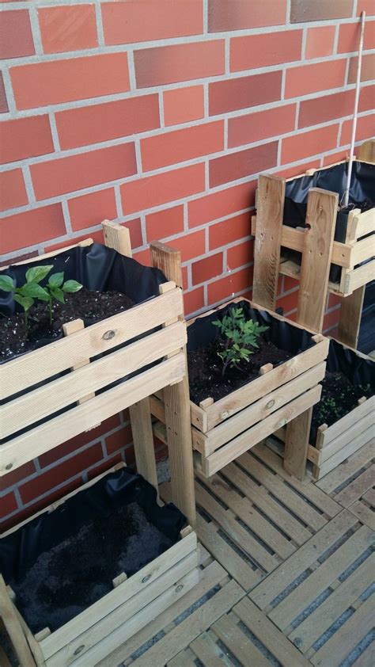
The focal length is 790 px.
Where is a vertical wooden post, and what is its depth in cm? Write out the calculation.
Position in the image: (178, 405)
Opposite edges: (166, 245), (192, 526)
Apparent size = √((192 - 166)² + (526 - 245)²) = 282 px
True size ≈ 59.8 cm
Distance from the camera = focal length · true size / apparent size = 790 · 59.8 / 282 = 167.5 cm
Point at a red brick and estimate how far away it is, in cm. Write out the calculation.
Position in the image: (70, 80)
Opposite edges: (13, 88), (126, 70)
Apparent size = √((126 - 13)² + (88 - 70)²) = 114 px
True size ≈ 22.0 cm
Distance from the camera = focal length · true size / apparent size = 790 · 22.0 / 114 = 152.5 cm
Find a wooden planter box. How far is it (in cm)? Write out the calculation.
Position in the image: (252, 405)
Opposite edges: (194, 446), (327, 352)
Apparent size = √((327 - 194)² + (446 - 352)²) = 163 px
True size ≈ 35.4 cm
Distance from the camera = focal length · true size / apparent size = 790 · 35.4 / 163 = 171.6 cm
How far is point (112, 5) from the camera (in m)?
1.507
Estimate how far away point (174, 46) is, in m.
1.619
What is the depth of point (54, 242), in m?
1.616
